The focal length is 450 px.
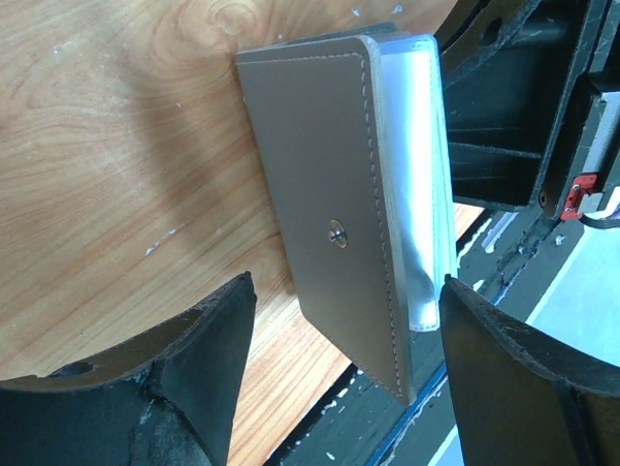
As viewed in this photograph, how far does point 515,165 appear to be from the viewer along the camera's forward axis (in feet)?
0.511

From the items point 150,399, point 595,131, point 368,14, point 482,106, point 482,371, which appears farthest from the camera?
point 368,14

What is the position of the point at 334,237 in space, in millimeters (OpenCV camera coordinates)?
(9, 1, 148)

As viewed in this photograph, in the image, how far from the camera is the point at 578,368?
0.243ft

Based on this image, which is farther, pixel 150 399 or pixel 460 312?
pixel 460 312

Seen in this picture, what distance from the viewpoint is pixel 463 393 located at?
0.374ft

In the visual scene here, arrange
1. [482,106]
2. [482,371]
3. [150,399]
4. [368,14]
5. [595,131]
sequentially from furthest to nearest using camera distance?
[368,14] > [482,106] > [595,131] > [482,371] > [150,399]

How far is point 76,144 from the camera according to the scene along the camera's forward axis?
0.450ft

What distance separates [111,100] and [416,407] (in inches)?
9.45

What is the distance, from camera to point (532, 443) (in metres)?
0.072

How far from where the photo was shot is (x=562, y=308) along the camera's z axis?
0.396 m

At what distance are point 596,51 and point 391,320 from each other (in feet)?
0.318

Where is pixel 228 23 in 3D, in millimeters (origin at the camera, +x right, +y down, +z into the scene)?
(-28, -72, 156)

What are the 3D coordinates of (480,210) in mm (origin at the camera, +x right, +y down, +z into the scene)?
(110, -15, 278)

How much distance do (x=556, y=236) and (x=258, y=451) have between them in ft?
0.929

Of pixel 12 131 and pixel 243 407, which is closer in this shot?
pixel 12 131

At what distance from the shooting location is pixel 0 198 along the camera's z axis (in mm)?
129

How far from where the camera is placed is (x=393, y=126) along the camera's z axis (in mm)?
116

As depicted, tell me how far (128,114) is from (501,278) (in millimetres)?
269

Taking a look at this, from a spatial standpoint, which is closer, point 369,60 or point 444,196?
point 369,60

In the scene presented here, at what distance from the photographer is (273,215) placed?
18.4 cm

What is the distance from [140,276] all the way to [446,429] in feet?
0.810

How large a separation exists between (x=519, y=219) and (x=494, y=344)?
0.253 meters
